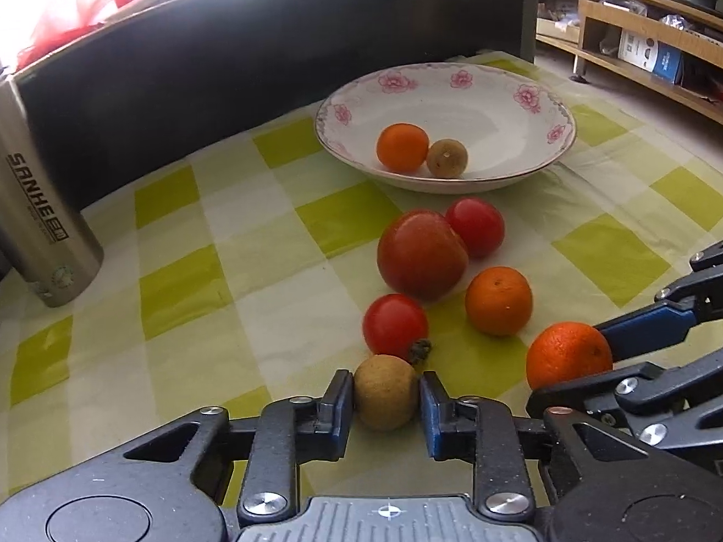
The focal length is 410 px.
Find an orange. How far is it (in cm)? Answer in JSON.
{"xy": [498, 294], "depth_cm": 17.6}
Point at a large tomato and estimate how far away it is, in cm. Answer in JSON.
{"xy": [421, 256], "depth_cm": 18.5}
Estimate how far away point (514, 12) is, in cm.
39.5
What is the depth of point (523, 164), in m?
0.261
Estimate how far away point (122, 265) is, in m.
0.243
